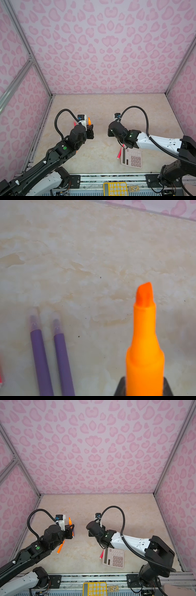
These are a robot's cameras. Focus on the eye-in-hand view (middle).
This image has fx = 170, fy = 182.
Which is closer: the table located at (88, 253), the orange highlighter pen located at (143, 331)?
The orange highlighter pen

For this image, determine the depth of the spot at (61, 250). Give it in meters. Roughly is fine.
0.40 meters

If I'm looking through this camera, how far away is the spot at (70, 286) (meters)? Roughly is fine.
0.36 meters

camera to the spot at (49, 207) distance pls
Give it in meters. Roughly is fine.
0.46 meters

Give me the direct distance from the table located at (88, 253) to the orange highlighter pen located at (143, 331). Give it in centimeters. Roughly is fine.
36 centimeters

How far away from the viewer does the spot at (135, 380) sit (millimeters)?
64 millimeters

